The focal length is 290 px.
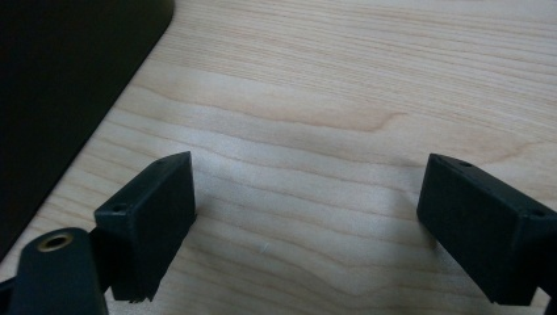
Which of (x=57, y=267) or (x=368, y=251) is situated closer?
(x=57, y=267)

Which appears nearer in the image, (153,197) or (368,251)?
(153,197)

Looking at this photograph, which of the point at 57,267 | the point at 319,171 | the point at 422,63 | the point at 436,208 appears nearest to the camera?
the point at 57,267

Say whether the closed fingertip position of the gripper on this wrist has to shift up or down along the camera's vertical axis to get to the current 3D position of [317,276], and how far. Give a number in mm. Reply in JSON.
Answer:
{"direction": "down", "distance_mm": 31}

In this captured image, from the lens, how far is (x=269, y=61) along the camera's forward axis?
0.134 metres

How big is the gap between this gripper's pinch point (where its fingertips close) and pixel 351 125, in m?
0.029

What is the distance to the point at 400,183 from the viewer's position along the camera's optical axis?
4.14 inches

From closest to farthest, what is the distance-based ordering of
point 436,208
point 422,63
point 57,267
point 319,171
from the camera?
point 57,267
point 436,208
point 319,171
point 422,63

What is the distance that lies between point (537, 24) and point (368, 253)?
0.151 m

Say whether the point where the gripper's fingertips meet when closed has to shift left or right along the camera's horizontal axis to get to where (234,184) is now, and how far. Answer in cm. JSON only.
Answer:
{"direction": "left", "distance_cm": 2.5}

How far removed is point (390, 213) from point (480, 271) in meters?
0.035

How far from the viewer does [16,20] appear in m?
0.079

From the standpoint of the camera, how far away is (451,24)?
0.145 m

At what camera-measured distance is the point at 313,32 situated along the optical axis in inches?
5.65

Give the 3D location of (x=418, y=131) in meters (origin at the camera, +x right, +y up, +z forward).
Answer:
(0.057, 0.010, 0.115)

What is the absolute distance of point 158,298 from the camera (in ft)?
0.288

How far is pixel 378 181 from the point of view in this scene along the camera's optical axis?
10.6 cm

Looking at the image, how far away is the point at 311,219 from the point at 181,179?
0.150ft

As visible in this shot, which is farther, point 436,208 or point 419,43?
point 419,43

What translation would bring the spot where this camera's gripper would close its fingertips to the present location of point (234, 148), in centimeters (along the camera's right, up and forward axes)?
(-2.6, 1.0, 0.0)

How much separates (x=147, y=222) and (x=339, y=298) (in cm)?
6.1

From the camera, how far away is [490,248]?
6.4cm

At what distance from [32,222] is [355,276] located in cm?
11.2

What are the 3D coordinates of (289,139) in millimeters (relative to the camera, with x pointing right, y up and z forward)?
(5, 7, 114)

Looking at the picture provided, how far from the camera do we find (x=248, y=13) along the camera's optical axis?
0.495ft

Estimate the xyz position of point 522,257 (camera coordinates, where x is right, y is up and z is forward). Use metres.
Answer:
(0.050, -0.021, 0.059)
